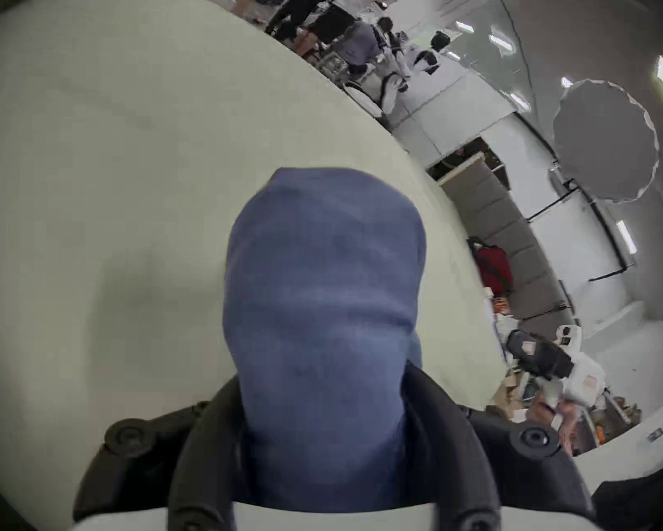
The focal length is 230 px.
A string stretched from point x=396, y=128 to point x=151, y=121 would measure 373.0 cm.
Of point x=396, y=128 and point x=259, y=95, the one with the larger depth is point x=396, y=128.
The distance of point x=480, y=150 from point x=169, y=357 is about 507.5 cm.
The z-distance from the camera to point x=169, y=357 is 10.4 cm.
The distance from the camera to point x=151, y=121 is 14.1 cm.
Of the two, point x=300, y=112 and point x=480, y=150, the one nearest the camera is point x=300, y=112.
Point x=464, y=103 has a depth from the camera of 229.0 cm.
